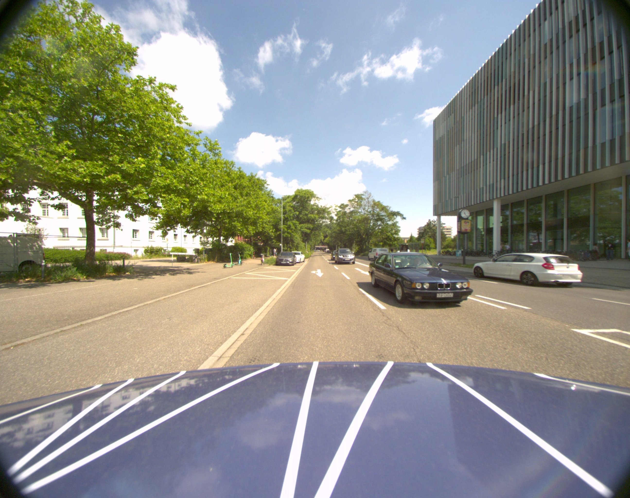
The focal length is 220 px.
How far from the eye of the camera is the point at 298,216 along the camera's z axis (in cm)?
5098

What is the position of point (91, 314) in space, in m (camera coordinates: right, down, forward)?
(-5.56, 1.54, 5.47)

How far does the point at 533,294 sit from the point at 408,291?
5.72 metres

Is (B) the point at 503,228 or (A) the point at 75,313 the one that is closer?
(A) the point at 75,313

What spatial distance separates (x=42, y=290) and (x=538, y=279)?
18.9 meters

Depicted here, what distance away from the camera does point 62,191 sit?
10.3 metres

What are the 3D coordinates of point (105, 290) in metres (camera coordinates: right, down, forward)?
(-7.84, 1.46, 8.23)

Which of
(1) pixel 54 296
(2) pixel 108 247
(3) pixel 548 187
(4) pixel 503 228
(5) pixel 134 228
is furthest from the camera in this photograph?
(4) pixel 503 228

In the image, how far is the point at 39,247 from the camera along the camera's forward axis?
11.6 m

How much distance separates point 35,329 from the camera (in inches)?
176

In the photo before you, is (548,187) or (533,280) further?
(548,187)

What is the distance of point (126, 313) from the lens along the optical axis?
5.65m

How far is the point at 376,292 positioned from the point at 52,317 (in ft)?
30.3

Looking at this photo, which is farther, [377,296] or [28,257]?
[28,257]

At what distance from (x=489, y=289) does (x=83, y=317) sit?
42.8ft

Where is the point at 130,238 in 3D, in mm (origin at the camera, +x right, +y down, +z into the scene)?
(-25217, -1731, 30009)

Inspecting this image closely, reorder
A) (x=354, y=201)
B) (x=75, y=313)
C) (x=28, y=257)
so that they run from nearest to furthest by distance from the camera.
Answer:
(x=75, y=313) < (x=28, y=257) < (x=354, y=201)

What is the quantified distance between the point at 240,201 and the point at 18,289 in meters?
15.7

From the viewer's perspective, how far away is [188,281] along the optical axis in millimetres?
11056

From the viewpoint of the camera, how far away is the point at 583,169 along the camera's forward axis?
65.7ft

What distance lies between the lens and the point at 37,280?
918 centimetres

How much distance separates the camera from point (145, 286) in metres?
9.40

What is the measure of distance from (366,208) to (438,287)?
53862 mm
